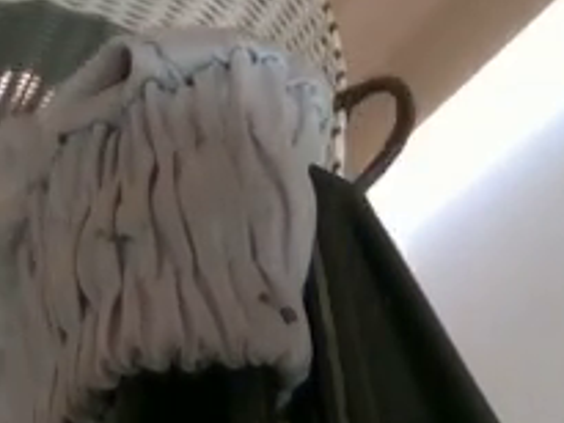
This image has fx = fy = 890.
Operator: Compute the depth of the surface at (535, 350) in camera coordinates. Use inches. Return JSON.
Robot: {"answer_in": 38}
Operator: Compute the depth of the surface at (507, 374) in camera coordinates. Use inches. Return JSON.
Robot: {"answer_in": 39}
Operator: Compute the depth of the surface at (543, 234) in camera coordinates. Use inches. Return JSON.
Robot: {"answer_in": 39}
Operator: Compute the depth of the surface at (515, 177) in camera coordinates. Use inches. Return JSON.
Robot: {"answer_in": 41}
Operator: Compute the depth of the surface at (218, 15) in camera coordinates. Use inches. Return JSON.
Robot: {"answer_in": 33}
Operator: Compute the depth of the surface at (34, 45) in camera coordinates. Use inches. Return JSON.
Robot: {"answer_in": 32}
